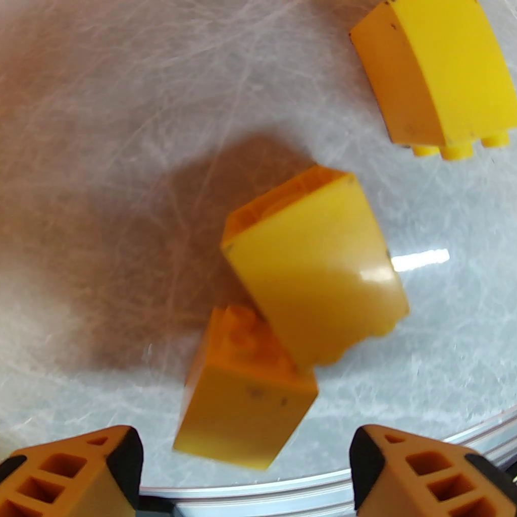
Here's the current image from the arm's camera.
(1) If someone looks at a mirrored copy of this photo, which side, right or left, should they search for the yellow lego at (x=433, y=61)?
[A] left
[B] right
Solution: [A]
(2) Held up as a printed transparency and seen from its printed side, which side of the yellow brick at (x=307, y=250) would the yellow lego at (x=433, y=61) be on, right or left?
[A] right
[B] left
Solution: [A]
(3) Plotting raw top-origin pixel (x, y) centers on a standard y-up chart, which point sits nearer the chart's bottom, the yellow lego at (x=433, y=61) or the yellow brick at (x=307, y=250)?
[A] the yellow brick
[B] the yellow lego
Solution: [B]
